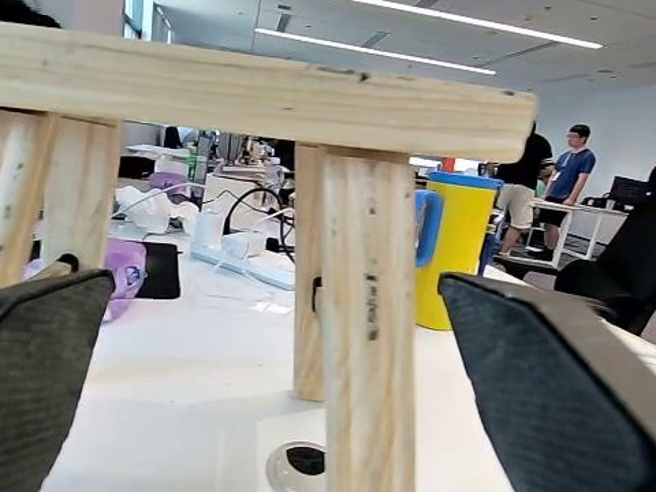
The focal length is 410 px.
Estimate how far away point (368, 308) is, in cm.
16.8
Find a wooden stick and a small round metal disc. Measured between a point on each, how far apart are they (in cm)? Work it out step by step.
Wooden stick: pixel (366, 305), depth ≈ 16.8 cm
Small round metal disc: pixel (297, 463), depth ≈ 28.4 cm
Gap across the image ≈ 12.5 cm
Depth gap = 28.4 - 16.8 = 11.6 cm
Distance = √(gap across the image² + depth gap²) = √(12.5² + 11.6²) = 17.1 cm
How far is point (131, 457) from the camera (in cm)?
27.4
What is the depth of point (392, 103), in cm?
14.8
